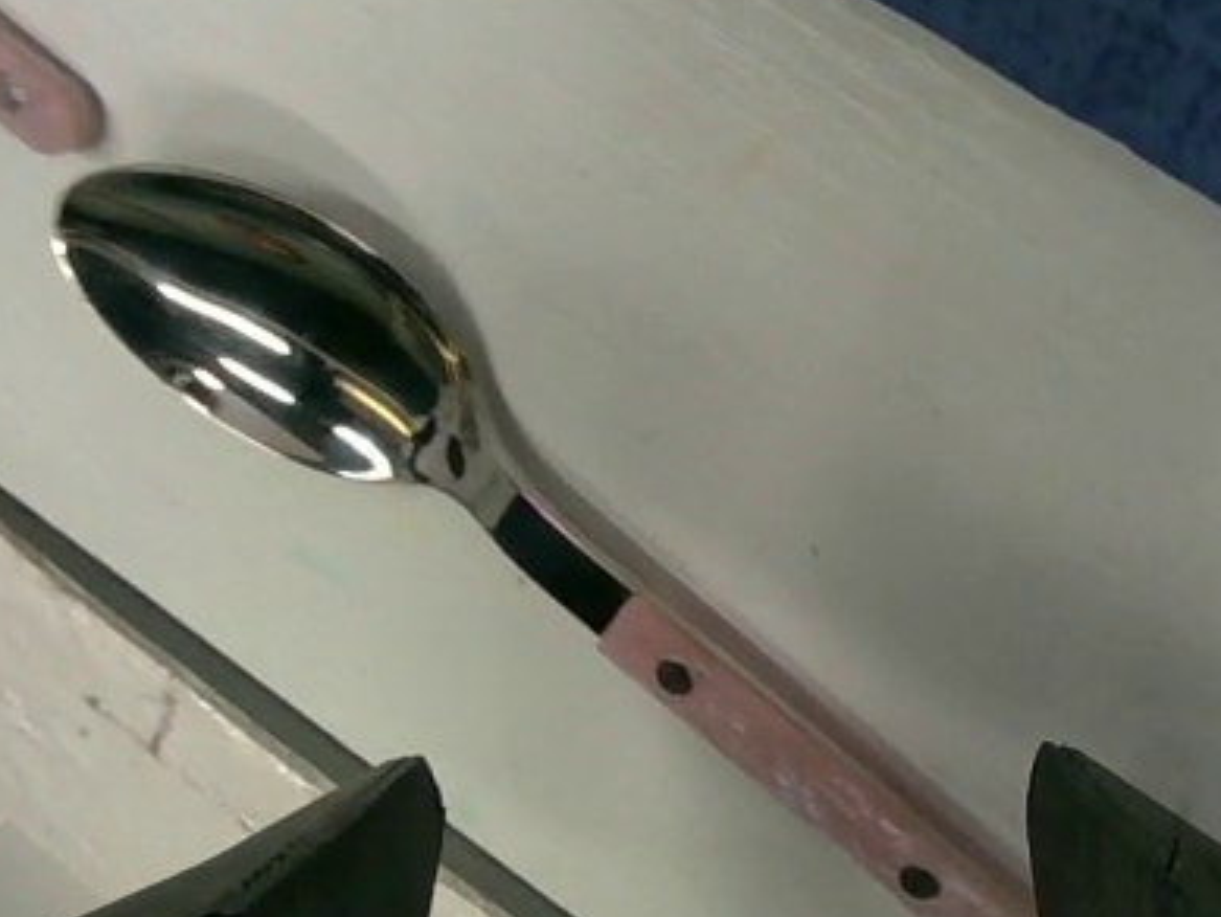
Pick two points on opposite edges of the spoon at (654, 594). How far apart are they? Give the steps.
Real size ≈ 15.4 cm
Opposite edges: (79, 182), (969, 820)
Apparent size = sqrt((969 - 79)^2 + (820 - 182)^2) = 1095 px
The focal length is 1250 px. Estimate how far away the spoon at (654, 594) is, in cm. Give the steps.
Depth = focal length * real size / apparent size = 1250 * 15.4 / 1095 = 17.6 cm
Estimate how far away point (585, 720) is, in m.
0.201
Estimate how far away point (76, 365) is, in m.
0.220
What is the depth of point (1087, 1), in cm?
12.3
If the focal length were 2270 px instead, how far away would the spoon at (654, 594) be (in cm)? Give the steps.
Depth = focal length * real size / apparent size = 2270 * 15.4 / 1095 = 31.9 cm
